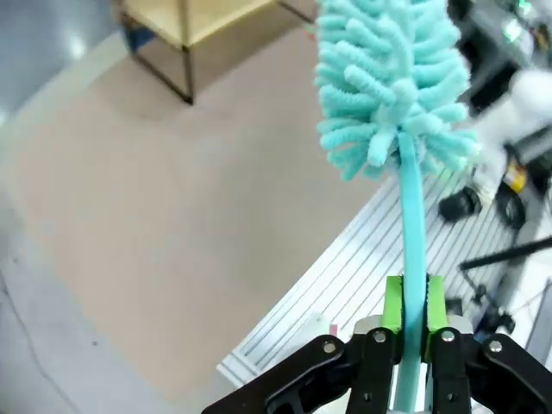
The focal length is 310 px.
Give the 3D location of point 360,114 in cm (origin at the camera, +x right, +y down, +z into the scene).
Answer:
(3.7, -5.1, 13.8)

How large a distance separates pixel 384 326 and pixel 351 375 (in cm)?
2.3

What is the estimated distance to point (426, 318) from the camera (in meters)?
0.109

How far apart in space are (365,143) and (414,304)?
0.250ft

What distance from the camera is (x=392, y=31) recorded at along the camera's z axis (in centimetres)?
11.3

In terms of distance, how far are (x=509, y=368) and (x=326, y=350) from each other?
2.50 inches

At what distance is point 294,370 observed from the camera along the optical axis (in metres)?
0.092

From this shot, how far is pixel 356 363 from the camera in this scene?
0.319 feet

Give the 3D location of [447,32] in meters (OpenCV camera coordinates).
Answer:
(0.081, -0.094, 0.118)

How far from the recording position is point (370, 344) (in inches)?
3.85

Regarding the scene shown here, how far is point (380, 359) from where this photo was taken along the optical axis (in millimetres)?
91

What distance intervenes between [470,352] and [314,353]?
0.055 metres

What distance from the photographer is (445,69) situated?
12.0 cm

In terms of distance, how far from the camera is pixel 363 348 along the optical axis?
99 millimetres

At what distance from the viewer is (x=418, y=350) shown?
0.114 m

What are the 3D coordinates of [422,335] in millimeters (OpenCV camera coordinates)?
(57, 46, 114)
